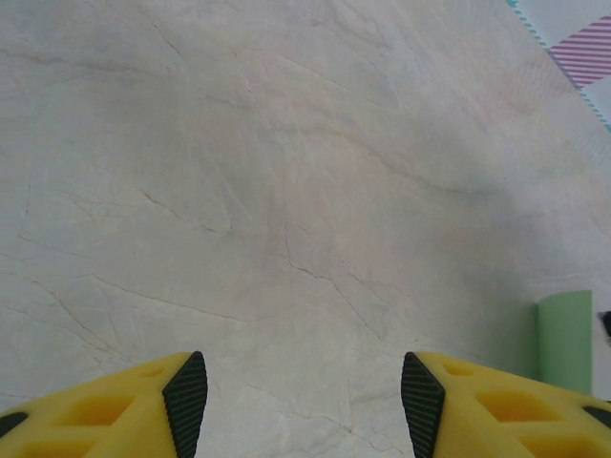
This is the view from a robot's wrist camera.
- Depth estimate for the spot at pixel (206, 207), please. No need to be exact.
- I'd estimate 24 cm.
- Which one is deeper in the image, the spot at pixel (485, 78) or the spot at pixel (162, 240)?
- The farther one is the spot at pixel (485, 78).
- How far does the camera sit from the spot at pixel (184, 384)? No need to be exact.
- The spot at pixel (184, 384) sits about 8 cm away.
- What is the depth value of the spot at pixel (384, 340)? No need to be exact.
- About 28 cm.
